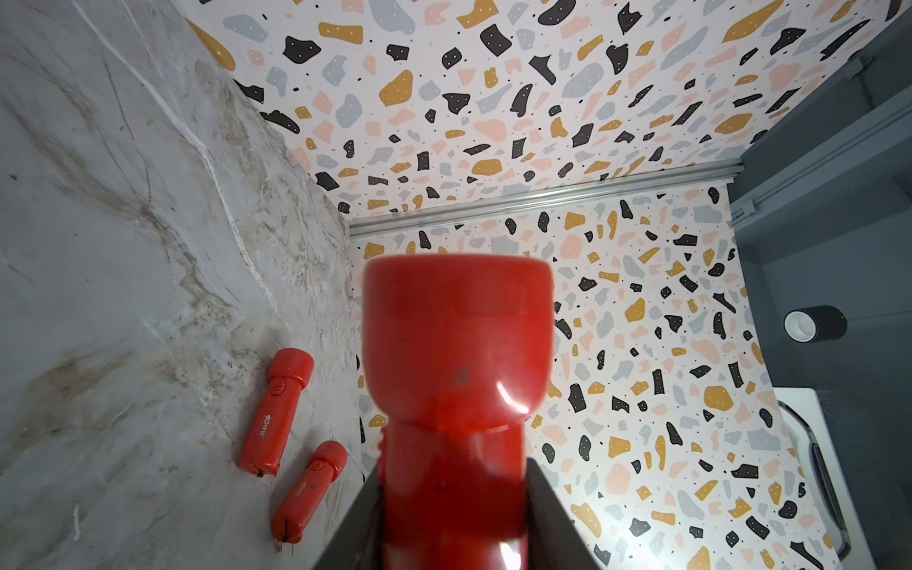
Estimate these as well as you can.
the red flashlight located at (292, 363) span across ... 1.4 inches
